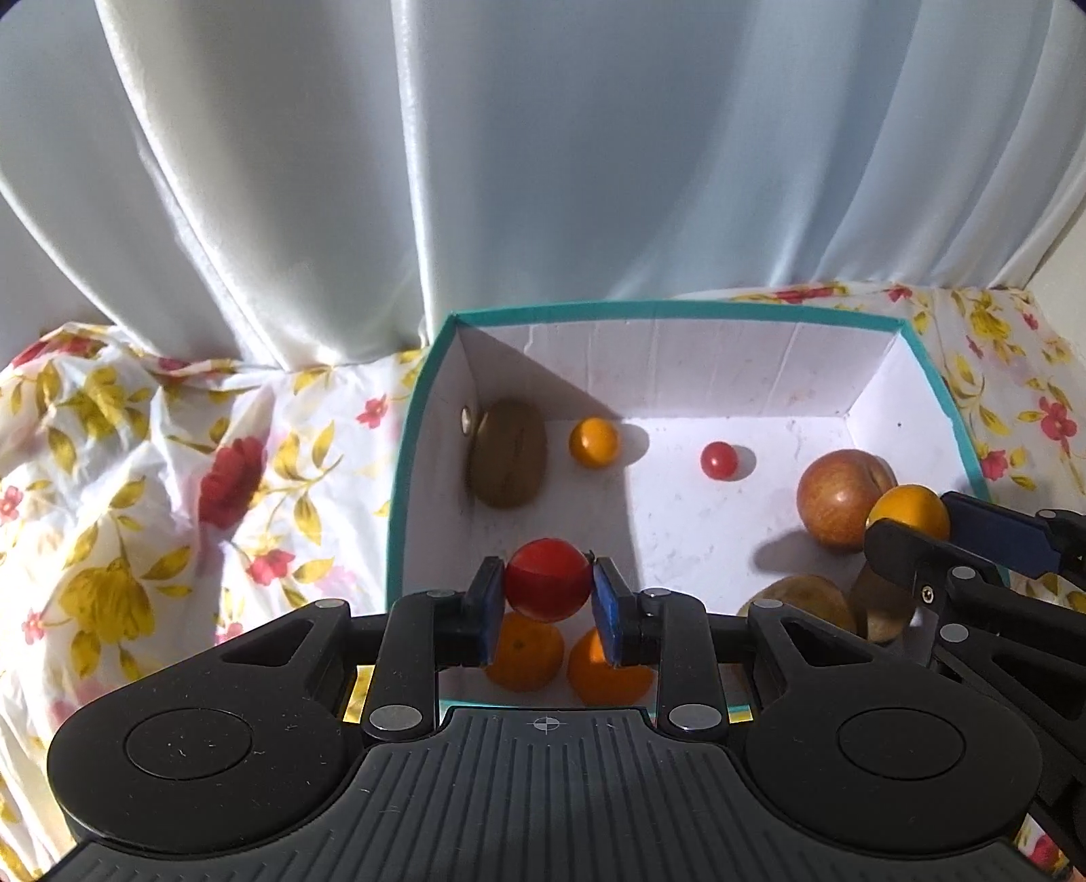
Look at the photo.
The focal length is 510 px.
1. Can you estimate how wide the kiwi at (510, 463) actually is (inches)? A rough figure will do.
2 in
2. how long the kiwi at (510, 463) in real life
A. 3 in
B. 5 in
A
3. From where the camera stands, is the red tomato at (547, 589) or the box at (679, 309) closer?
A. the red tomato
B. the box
A
